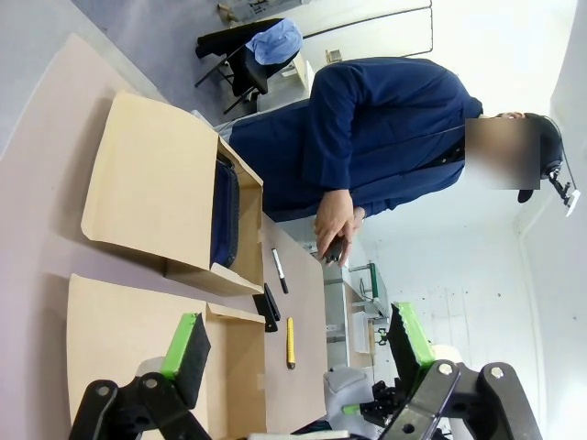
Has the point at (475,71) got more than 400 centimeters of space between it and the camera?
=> No.
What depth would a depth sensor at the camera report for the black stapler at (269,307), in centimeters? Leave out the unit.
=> 76.6
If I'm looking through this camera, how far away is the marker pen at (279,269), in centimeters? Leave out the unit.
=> 90.5
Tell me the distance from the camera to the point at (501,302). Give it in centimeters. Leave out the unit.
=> 319.6
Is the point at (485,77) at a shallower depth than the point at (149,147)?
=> No.
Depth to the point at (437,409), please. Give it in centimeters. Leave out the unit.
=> 7.9
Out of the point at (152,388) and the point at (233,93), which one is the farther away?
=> point at (233,93)
